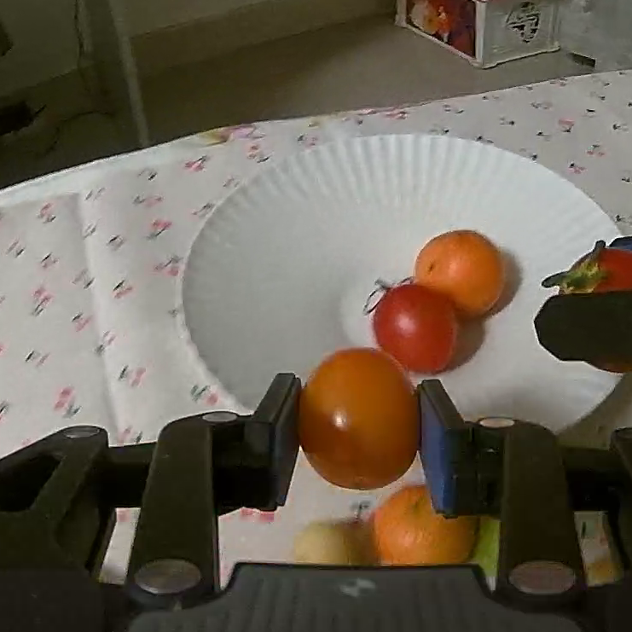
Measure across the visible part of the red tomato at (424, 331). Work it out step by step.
Real size: about 3.7 cm
Endpoints: (374, 314), (456, 342)
Apparent size = sqrt((456 - 374)^2 + (342 - 314)^2) = 87 px
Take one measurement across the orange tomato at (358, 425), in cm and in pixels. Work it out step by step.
Real size: about 3.1 cm
Endpoints: (358, 349), (358, 489)
Apparent size = 489 - 349 = 140 px
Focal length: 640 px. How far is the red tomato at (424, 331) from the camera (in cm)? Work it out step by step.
Depth = focal length * real size / apparent size = 640 * 3.7 / 87 = 27.2 cm
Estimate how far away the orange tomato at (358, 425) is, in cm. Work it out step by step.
Depth = focal length * real size / apparent size = 640 * 3.1 / 140 = 14.2 cm
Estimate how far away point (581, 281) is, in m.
0.164
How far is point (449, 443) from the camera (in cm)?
10.6
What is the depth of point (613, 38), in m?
1.093
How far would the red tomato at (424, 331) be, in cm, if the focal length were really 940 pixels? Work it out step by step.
Depth = focal length * real size / apparent size = 940 * 3.7 / 87 = 40.0 cm
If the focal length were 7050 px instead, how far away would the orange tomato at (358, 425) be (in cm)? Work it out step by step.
Depth = focal length * real size / apparent size = 7050 * 3.1 / 140 = 156.1 cm
